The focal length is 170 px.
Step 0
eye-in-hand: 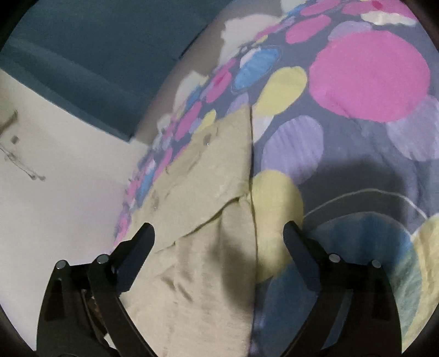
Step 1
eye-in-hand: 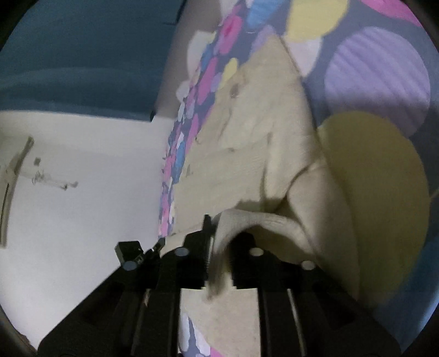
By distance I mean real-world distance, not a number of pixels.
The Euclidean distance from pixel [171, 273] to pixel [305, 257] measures 71 mm.
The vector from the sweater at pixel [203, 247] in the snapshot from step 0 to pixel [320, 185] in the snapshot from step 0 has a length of 131 mm.
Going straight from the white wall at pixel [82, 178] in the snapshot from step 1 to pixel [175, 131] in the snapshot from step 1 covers 986 mm.
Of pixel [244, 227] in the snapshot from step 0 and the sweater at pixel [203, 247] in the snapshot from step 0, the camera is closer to pixel [244, 227] in the snapshot from step 0.
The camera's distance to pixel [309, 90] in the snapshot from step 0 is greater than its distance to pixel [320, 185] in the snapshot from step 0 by 49 mm.
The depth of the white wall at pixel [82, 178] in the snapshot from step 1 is 1089 mm.
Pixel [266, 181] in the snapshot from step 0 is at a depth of 153 mm.
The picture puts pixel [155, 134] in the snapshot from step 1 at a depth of 1093 mm.
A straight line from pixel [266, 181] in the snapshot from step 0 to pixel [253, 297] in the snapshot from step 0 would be 101 mm long.
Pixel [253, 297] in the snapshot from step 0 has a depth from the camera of 97 mm.
